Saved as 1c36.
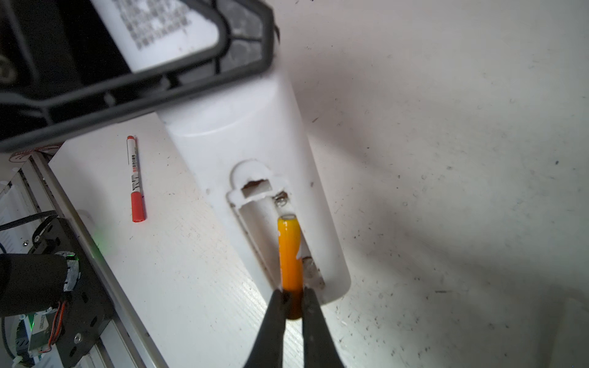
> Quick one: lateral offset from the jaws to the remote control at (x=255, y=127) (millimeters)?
12 to the left
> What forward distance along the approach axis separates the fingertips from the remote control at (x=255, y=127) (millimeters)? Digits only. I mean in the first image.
10
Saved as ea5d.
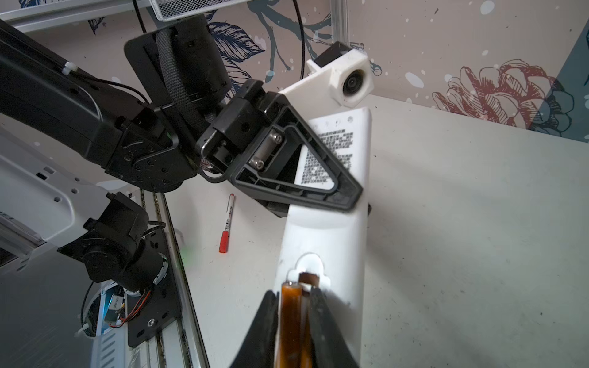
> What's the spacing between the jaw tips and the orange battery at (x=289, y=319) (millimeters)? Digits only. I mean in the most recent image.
8
